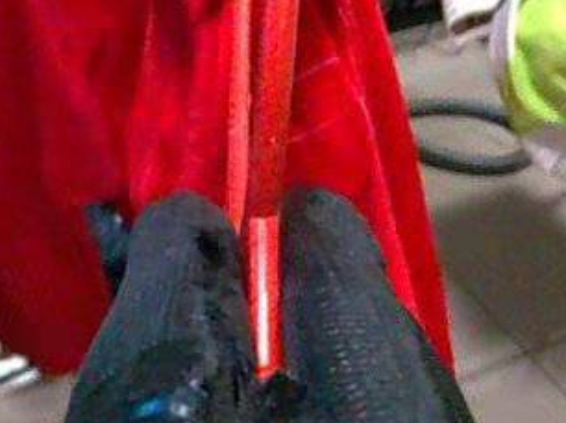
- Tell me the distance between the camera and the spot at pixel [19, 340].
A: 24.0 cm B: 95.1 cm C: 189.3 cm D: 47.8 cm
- B
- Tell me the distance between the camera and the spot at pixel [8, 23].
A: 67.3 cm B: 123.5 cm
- A
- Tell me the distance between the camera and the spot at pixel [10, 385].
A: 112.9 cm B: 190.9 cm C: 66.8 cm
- A
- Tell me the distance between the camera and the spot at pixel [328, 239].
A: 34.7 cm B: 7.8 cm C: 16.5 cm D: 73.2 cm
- B
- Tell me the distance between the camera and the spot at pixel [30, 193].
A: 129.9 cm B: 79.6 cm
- B
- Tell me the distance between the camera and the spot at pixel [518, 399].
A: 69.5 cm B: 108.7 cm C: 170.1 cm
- B
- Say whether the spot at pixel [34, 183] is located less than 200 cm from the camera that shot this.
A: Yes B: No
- A
